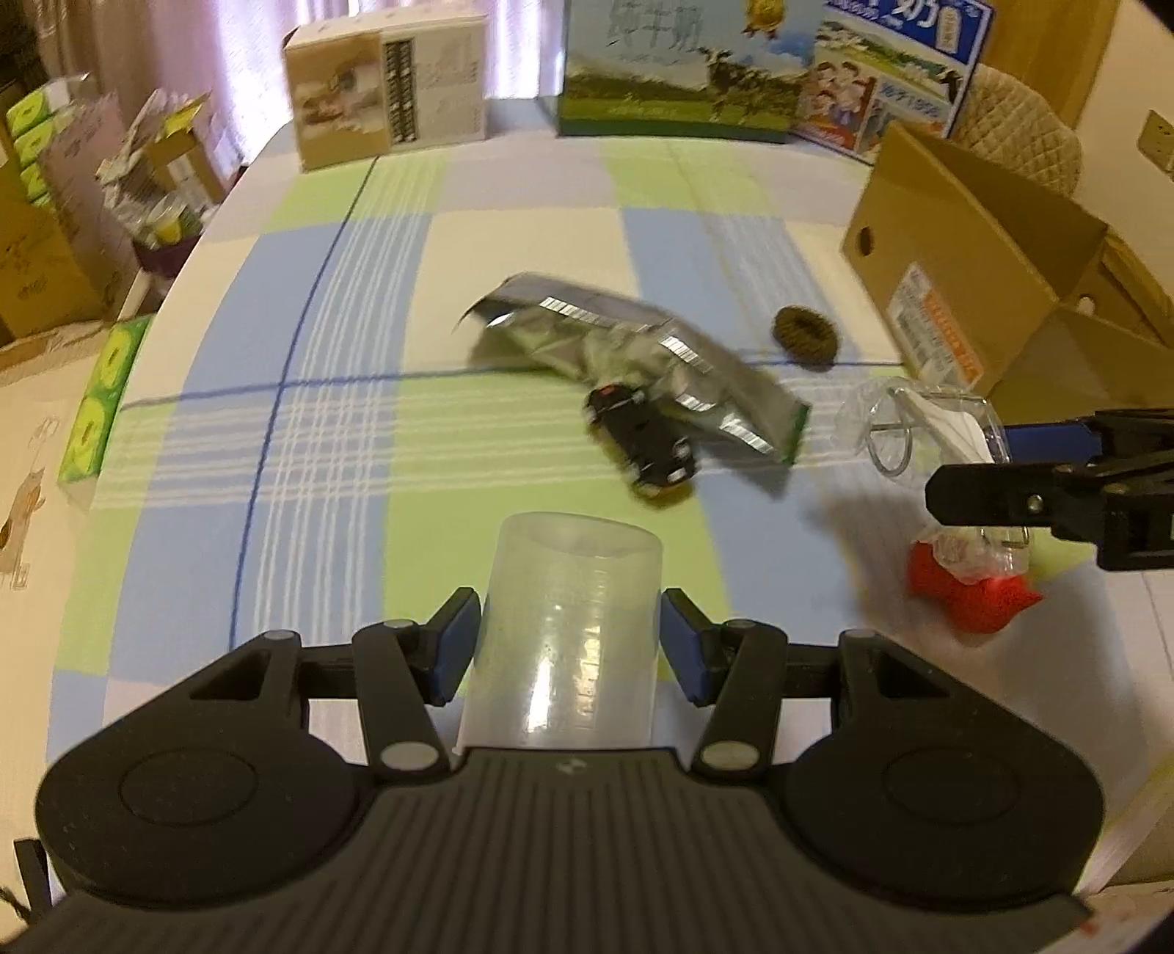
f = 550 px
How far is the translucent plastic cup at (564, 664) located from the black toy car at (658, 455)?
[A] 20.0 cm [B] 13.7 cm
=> [B] 13.7 cm
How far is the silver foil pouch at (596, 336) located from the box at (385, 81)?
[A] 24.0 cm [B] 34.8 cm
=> [B] 34.8 cm
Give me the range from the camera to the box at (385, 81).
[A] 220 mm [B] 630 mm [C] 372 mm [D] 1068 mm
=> [C] 372 mm
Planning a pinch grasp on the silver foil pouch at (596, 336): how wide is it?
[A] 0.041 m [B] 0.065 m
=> [A] 0.041 m
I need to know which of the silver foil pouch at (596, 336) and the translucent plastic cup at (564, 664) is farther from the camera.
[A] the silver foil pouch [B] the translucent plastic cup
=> [A] the silver foil pouch
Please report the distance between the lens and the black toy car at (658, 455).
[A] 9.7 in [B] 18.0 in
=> [A] 9.7 in
